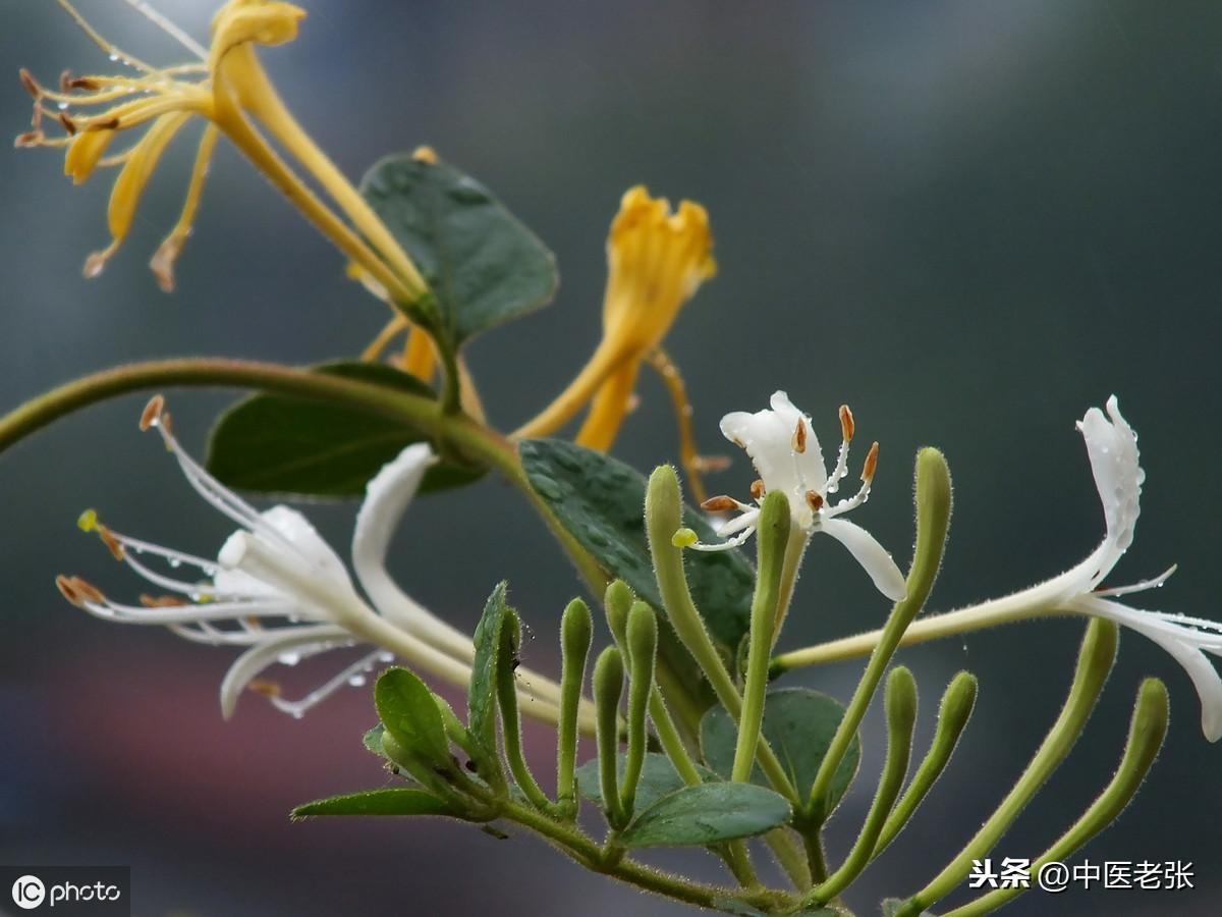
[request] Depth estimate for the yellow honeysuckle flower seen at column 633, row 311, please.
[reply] 22.7 centimetres
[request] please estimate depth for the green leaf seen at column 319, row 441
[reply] 22.0 centimetres
